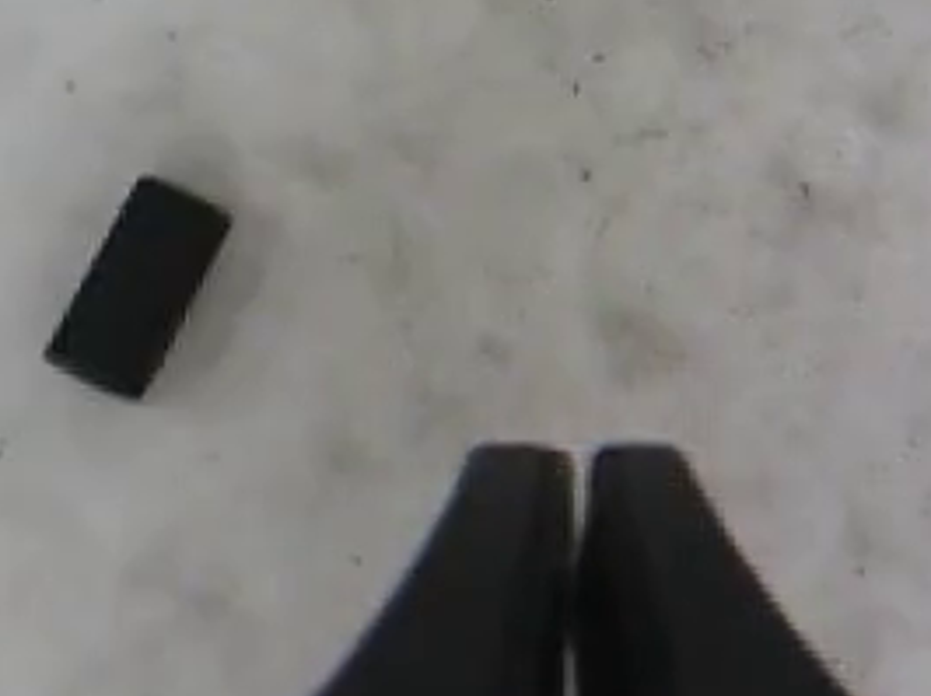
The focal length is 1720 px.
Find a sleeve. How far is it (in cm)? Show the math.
Position in the image: (138, 288)
Edges: (89, 386), (189, 194)
Size in pixels = sqrt((189 - 89)**2 + (386 - 194)**2) = 216 px
Real size ~ 3.5 cm
Depth = focal length * real size / size in pixels = 1720 * 3.5 / 216 = 27.9 cm
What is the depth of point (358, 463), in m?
0.30
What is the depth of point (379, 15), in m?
0.32
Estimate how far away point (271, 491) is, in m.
0.29
